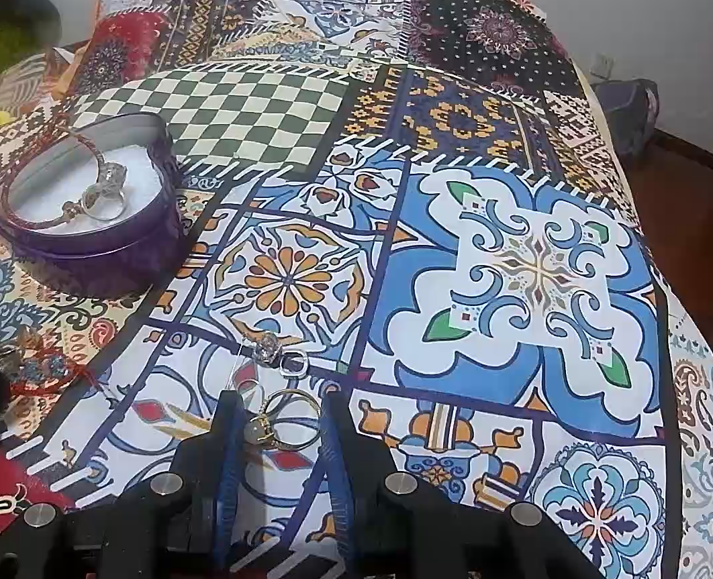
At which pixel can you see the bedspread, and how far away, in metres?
(524,263), 0.169 metres

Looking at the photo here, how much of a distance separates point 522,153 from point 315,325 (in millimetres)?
165

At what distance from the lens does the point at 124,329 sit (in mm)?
138

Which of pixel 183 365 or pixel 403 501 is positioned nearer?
pixel 403 501

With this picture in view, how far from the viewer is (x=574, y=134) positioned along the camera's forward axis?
41.0 centimetres

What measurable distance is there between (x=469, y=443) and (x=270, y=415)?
0.063m

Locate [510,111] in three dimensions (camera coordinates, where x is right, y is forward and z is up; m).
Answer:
(0.116, 0.267, 0.127)

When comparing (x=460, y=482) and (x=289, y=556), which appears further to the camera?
(x=460, y=482)

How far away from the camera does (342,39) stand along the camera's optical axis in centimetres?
48.4

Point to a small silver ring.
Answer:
(265, 349)

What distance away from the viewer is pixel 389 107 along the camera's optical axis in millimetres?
244

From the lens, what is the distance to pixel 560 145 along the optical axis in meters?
0.251

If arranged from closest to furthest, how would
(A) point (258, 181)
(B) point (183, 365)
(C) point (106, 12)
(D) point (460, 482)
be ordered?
(D) point (460, 482)
(B) point (183, 365)
(A) point (258, 181)
(C) point (106, 12)

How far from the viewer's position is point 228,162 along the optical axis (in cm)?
20.7

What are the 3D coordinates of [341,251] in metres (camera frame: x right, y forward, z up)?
(-0.006, 0.169, 0.015)

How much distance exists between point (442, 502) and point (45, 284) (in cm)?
17.6

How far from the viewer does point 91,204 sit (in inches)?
5.92

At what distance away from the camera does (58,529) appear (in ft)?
0.170

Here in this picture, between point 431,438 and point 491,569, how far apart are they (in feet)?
0.181
